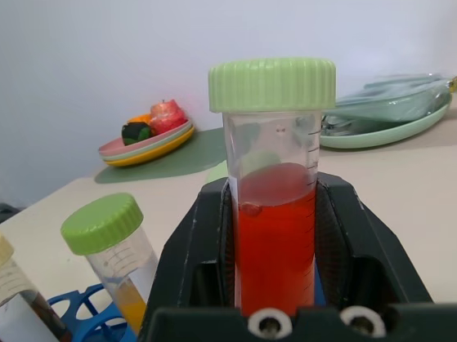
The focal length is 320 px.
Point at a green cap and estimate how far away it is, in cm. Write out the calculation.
Pixel: (101, 224)
Endpoints: (66, 242), (138, 206)
Apparent span = sqrt((138 - 66)**2 + (242 - 206)**2) = 80 px
Actual span ~ 3.3 cm
Depth = focal length * actual span / apparent span = 320 * 3.3 / 80 = 13.2 cm
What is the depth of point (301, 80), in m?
0.068
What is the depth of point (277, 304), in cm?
9.4
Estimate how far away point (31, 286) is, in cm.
16.6
